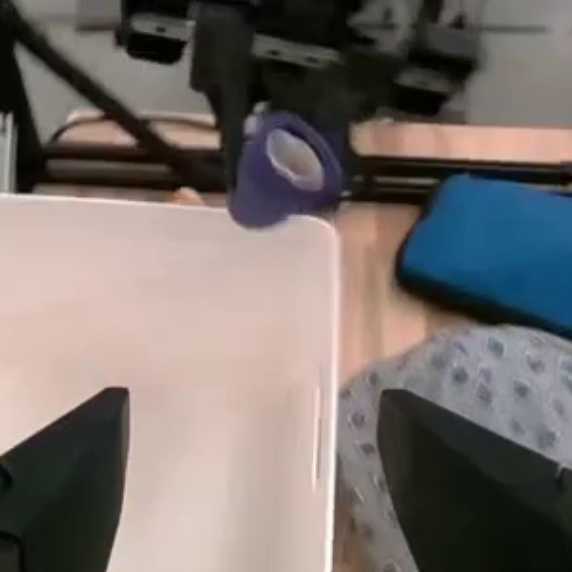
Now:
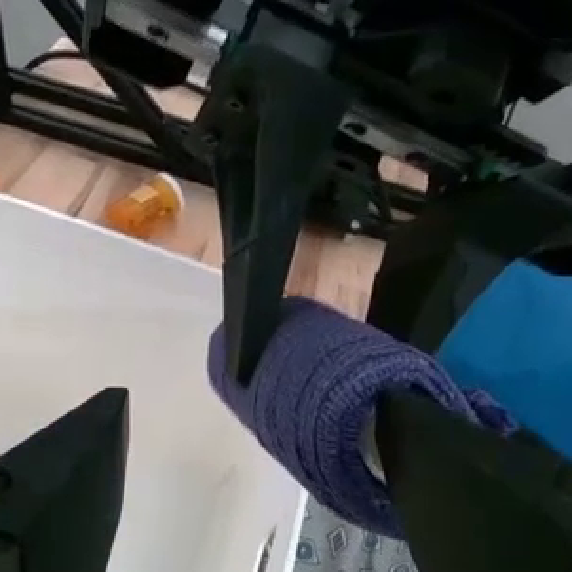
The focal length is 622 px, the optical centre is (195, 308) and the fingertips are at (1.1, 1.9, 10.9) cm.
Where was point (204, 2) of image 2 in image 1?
[179, 8]
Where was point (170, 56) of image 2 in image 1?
[171, 41]
